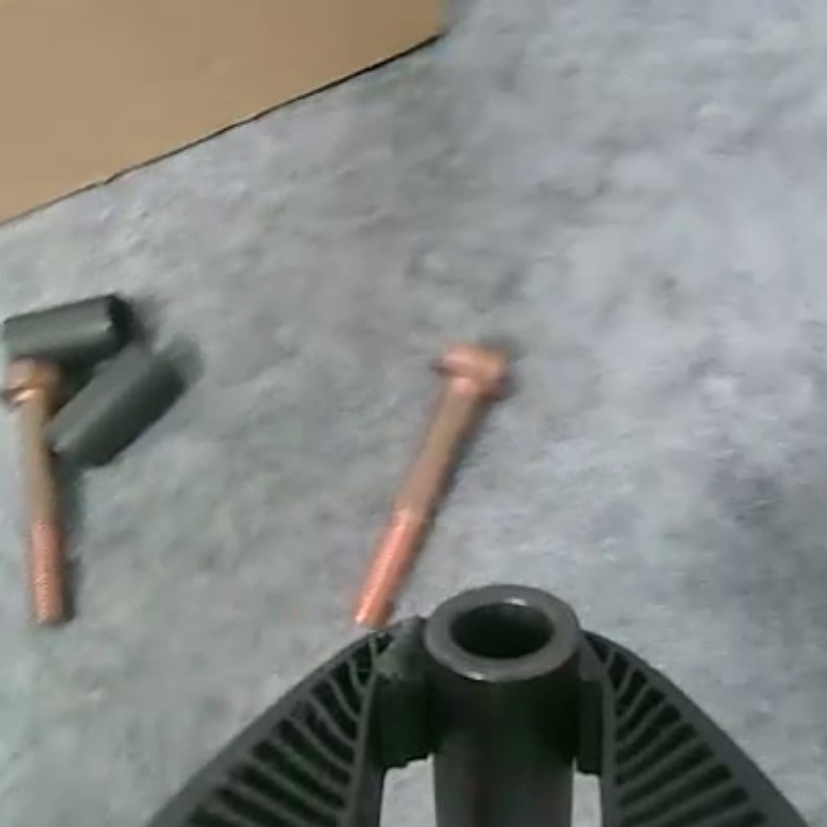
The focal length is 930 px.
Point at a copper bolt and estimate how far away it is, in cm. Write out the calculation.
Pixel: (30, 388)
Edge pixels: (29, 359), (36, 622)
Size in pixels = √((36 − 29)² + (622 − 359)²) = 263 px
Actual size ≈ 7.3 cm
Depth = focal length × actual size ÷ size in pixels = 930 × 7.3 ÷ 263 = 25.8 cm
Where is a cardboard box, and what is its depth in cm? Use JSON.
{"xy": [11, 104], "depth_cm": 26.2}
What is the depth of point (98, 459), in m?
0.26
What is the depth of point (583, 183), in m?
0.26
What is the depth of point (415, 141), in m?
0.28
